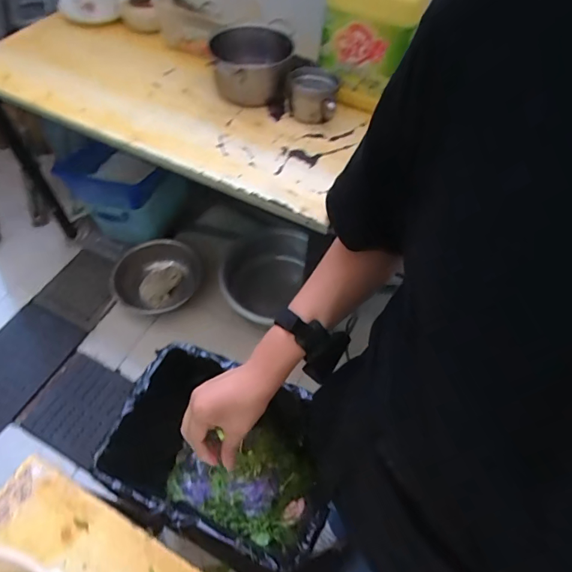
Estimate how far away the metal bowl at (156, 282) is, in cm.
165.3
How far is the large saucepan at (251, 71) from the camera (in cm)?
114.1
